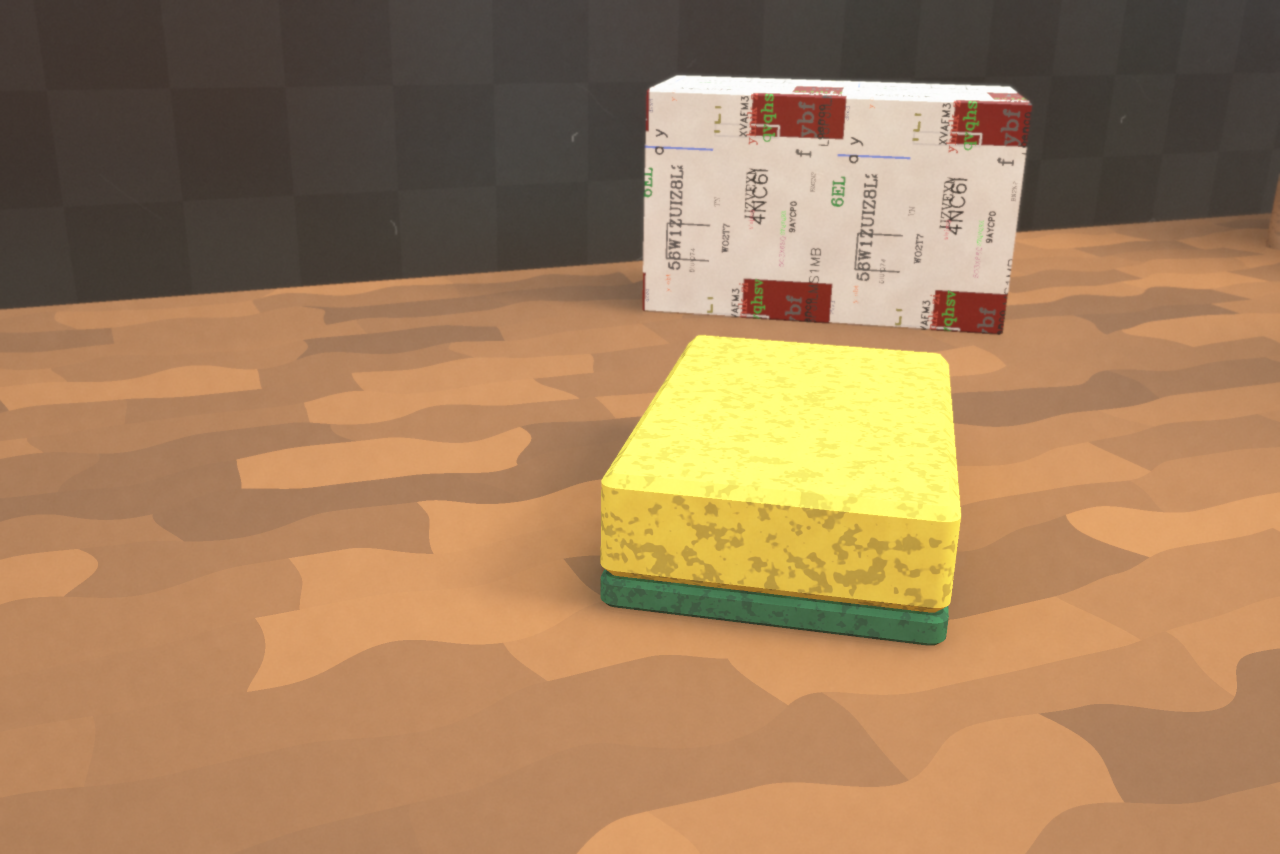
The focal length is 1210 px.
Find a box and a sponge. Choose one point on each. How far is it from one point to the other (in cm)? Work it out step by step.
Box: at (833, 201), depth ≈ 39.9 cm
Sponge: at (790, 492), depth ≈ 21.0 cm
Offset in the image plane ≈ 9.3 cm
Depth offset = 39.9 - 21.0 = 18.9 cm
Straight-line distance = √(offset in the image plane² + depth offset²) = √(9.3² + 18.9²) = 21.1 cm
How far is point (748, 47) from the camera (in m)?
0.611
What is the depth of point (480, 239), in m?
0.587
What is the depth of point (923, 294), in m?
0.404
